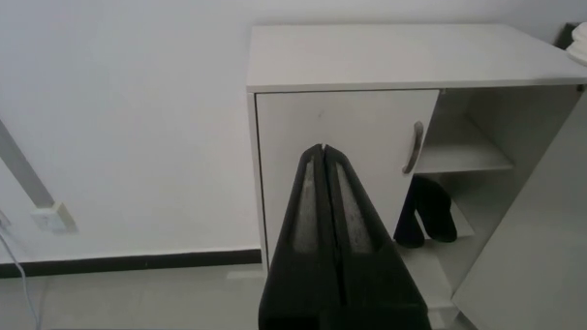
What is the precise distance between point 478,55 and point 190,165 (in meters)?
0.698

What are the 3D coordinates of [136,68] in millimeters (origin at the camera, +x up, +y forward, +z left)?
(209, 683, 340)

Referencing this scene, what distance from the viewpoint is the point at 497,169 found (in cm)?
65.5

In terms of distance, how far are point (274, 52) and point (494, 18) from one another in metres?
0.518

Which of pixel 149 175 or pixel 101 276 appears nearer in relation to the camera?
pixel 149 175

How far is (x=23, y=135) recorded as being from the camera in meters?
0.761

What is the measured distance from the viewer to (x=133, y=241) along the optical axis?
1.025 m

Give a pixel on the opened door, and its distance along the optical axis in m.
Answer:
[561, 242], 0.578 m

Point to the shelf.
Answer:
(460, 158)

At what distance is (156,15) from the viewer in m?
0.624

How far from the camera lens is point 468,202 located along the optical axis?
817mm

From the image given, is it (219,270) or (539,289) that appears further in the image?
(219,270)

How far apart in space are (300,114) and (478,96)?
0.564m

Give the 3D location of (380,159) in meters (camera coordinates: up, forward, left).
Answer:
(0.009, 0.506, -0.139)

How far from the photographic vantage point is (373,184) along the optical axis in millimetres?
539

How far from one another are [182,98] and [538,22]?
0.818 metres

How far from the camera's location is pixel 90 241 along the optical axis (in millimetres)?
1010

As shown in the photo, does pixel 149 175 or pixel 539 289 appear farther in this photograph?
pixel 149 175

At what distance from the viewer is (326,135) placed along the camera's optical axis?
461mm
